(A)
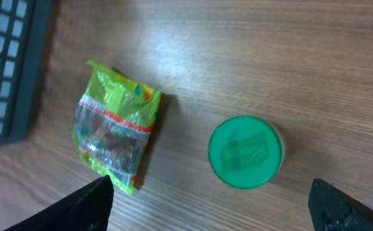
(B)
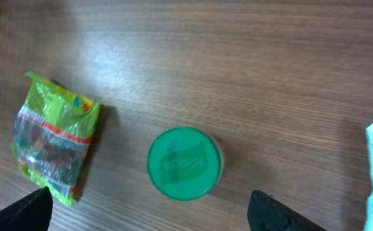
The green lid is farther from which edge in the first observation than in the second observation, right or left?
Left.

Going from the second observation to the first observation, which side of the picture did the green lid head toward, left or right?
Right.

